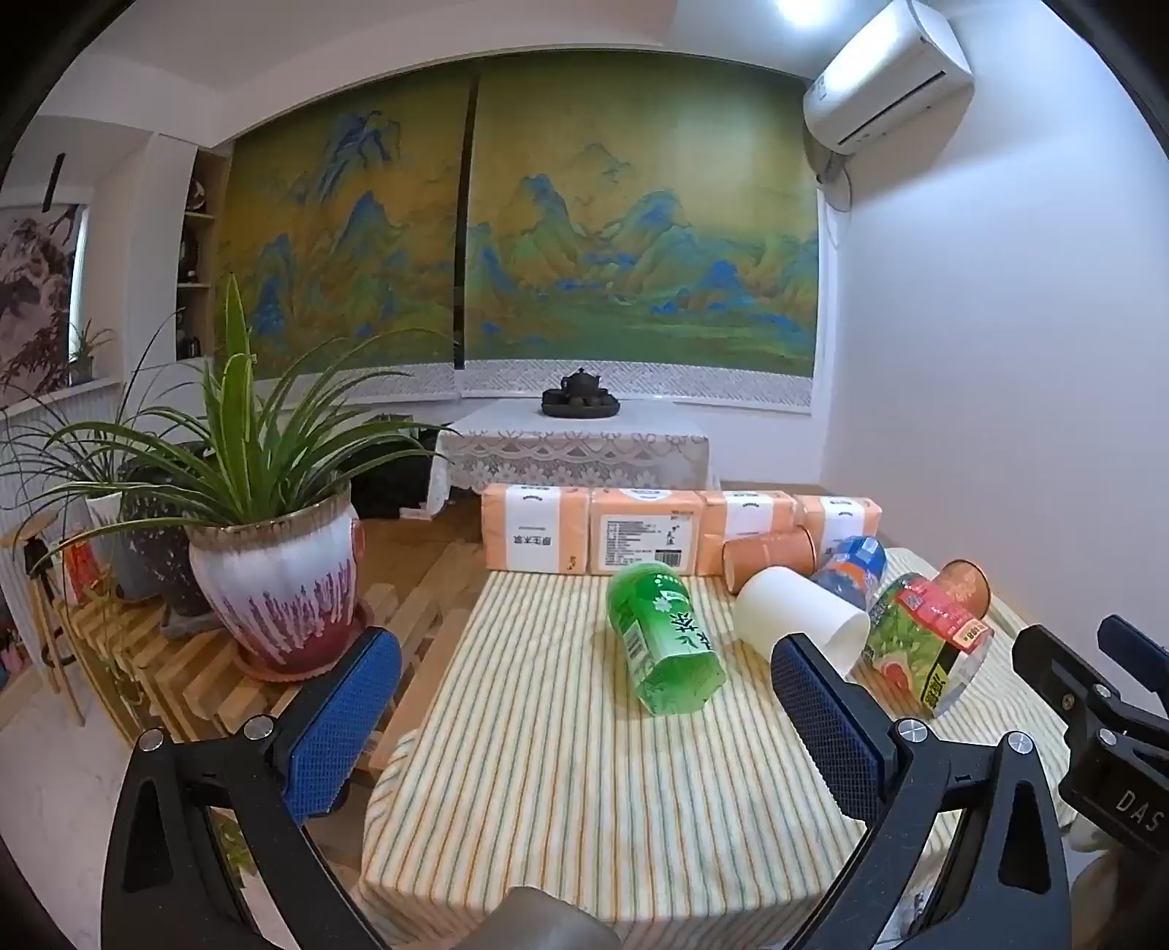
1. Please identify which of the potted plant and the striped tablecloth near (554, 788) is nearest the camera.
the striped tablecloth
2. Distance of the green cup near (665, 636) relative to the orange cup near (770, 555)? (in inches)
about 7.3 in
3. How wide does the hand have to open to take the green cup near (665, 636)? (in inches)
about 2.2 in
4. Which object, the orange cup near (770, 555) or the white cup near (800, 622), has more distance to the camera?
the orange cup
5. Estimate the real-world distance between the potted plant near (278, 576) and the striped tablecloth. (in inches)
about 9.2 in
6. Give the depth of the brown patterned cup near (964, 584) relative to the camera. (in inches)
about 12.3 in
